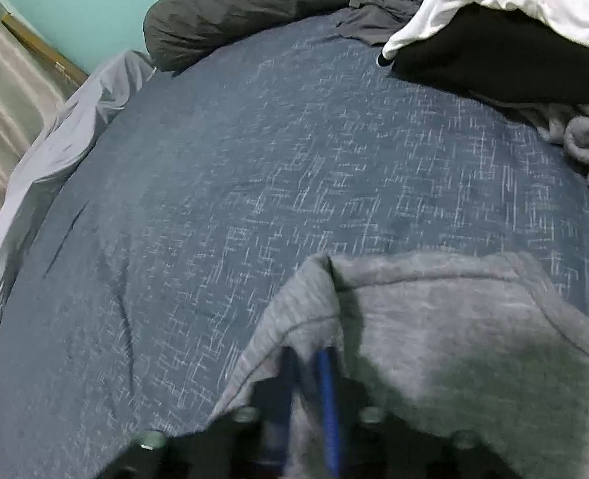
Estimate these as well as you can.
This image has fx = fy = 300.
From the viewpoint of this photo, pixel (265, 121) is 297mm away.
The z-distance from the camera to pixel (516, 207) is 143mm.
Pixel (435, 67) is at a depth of 202mm.
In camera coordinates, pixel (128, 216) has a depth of 341mm.
